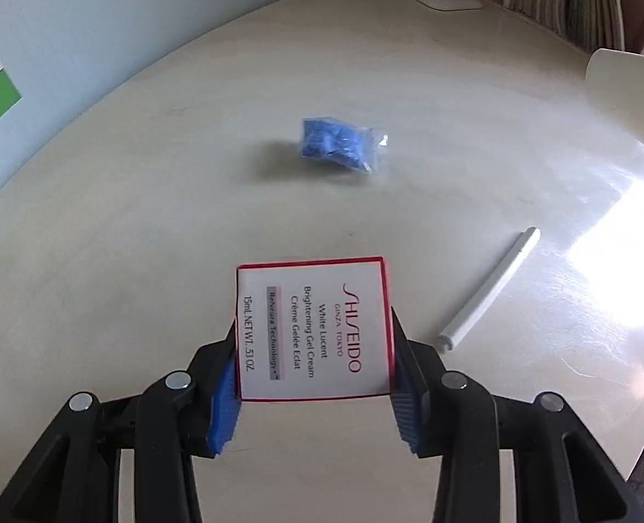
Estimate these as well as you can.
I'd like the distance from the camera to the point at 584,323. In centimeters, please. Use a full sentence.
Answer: From the viewpoint of this photo, the point at 584,323 is 20.4 centimeters away.
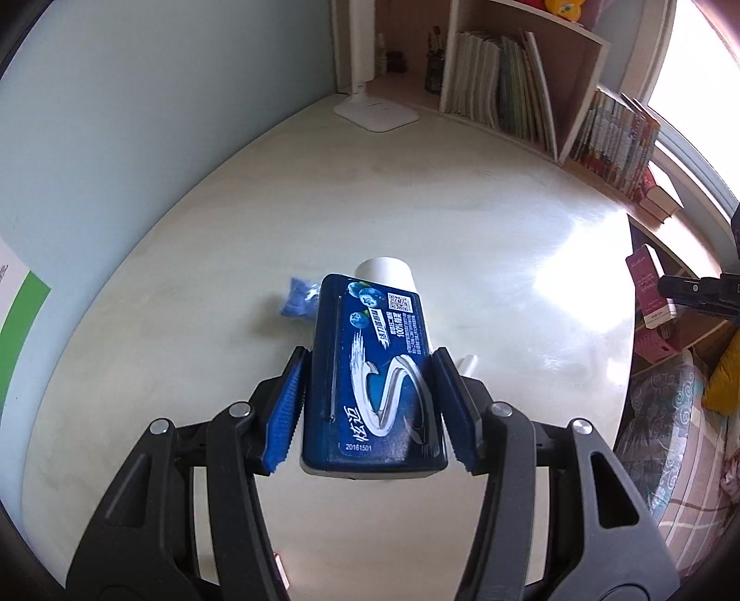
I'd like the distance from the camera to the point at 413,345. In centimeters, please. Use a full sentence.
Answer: From the viewpoint of this photo, the point at 413,345 is 11.6 centimeters away.
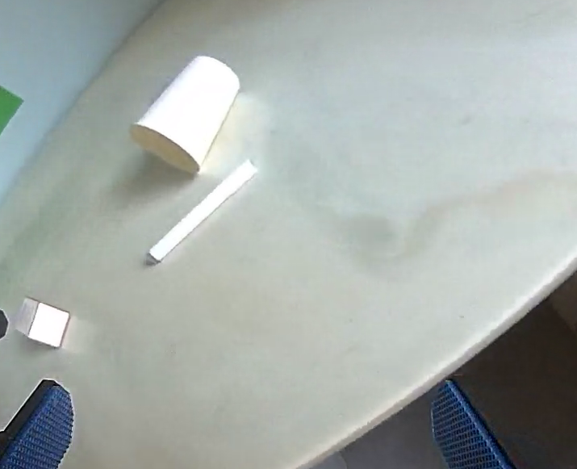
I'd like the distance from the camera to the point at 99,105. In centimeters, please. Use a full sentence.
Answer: From the viewpoint of this photo, the point at 99,105 is 66.5 centimeters away.
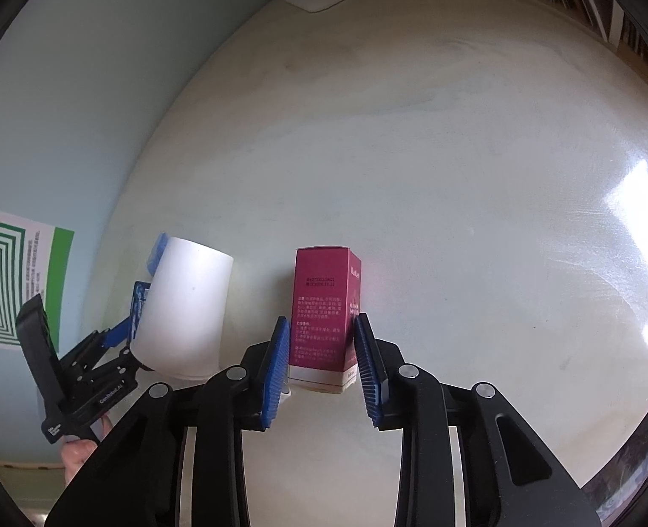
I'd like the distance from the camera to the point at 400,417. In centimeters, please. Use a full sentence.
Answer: From the viewpoint of this photo, the point at 400,417 is 6.5 centimeters away.
